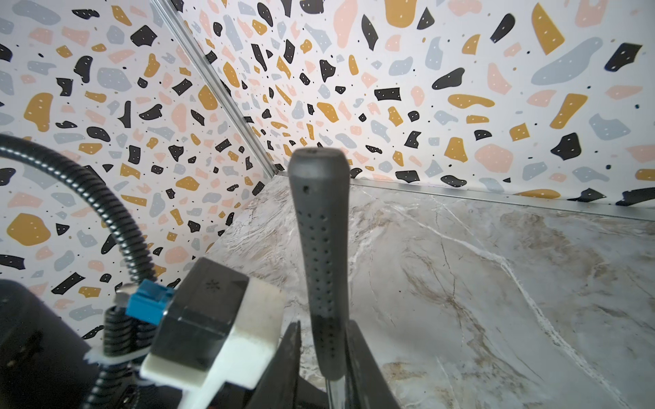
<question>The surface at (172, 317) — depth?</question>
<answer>7.9 centimetres.</answer>
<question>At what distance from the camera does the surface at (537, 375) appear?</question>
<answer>26.1 centimetres.</answer>
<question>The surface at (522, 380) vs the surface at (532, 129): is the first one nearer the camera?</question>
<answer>Yes.</answer>
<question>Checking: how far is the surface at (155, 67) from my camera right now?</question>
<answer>60.9 centimetres.</answer>
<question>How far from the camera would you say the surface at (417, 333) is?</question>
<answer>33.6 centimetres.</answer>
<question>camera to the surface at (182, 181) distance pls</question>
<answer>69.6 centimetres.</answer>
